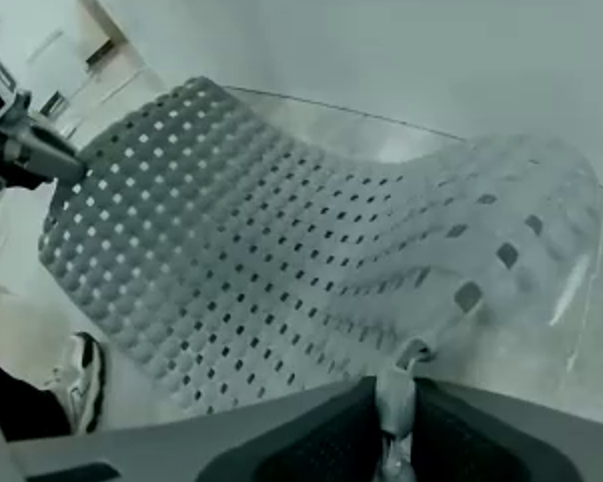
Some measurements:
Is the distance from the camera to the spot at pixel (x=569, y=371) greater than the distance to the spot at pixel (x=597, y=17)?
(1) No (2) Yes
2

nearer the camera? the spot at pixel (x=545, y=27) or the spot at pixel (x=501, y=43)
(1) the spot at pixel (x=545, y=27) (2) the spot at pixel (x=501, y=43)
1

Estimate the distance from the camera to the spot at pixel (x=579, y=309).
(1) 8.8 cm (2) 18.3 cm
2

